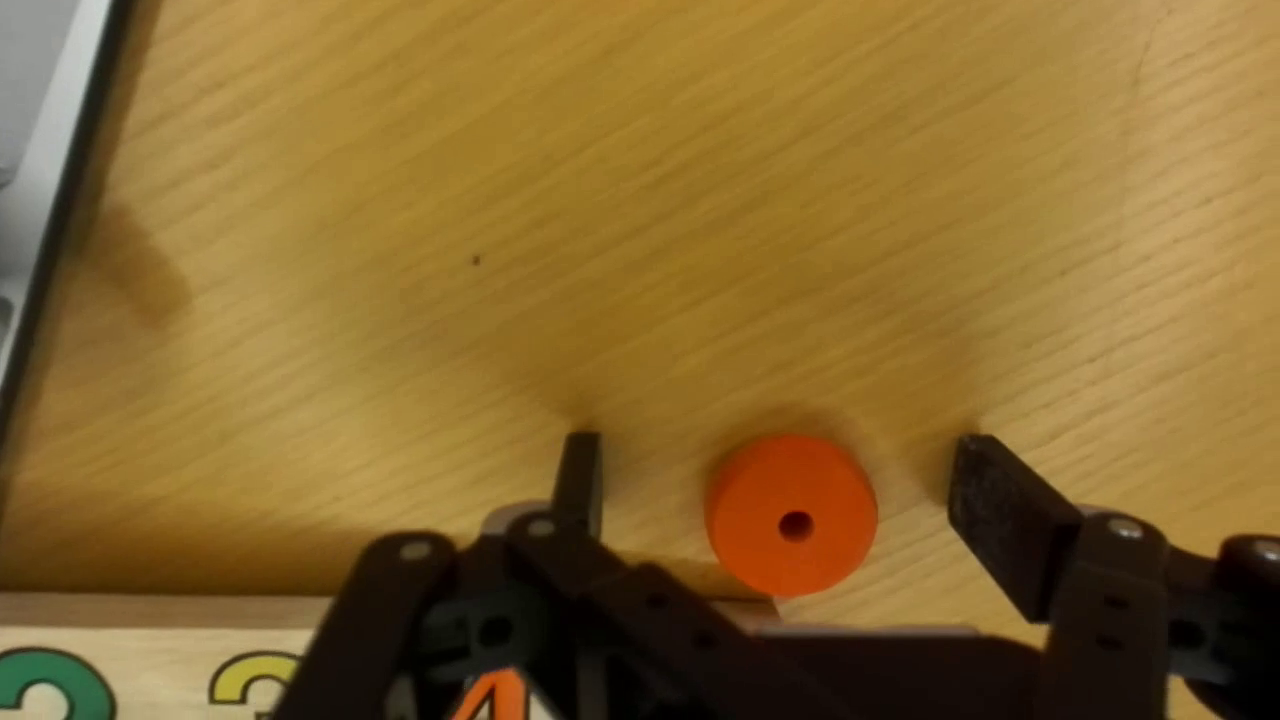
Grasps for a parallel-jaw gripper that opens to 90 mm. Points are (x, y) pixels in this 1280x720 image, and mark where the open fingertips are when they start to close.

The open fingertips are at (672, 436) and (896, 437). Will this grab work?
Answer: No

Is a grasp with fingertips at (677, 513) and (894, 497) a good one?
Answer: Yes

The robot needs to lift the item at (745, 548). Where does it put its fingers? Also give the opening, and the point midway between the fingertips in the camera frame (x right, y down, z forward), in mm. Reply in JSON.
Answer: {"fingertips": [[664, 548], [914, 461]], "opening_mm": 59, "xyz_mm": [32, 32, 165]}

